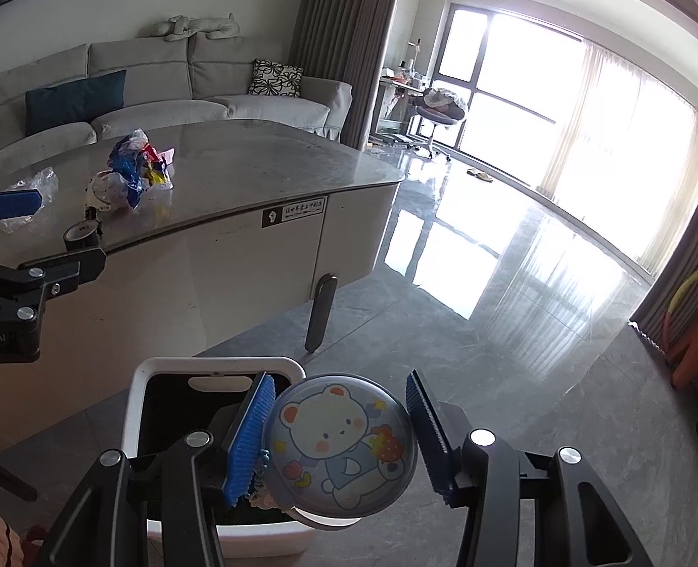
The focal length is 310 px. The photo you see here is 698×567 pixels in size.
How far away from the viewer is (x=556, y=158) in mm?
2807

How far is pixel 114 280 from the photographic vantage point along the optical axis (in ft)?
0.943

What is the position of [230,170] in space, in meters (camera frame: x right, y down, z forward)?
(-0.200, -0.197, 0.482)

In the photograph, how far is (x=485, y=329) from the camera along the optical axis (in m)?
0.968

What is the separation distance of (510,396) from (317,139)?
0.883m

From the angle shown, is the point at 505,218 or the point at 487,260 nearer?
the point at 487,260

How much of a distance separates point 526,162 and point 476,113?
2.949ft

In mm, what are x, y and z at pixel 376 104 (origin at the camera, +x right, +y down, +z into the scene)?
(316, -1995, 3053)

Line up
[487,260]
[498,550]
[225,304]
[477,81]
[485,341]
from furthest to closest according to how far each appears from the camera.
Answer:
[477,81] → [487,260] → [485,341] → [225,304] → [498,550]

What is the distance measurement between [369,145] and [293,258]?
2.821m

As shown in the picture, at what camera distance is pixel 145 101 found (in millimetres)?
1412

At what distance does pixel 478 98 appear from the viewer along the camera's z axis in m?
3.231

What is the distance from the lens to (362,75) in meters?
2.021

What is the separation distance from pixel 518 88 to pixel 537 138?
2.237 feet

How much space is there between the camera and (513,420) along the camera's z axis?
0.677 m

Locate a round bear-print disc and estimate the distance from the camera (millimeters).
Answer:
(343, 440), 93 millimeters

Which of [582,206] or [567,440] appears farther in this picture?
[582,206]

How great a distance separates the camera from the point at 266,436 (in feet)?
0.300
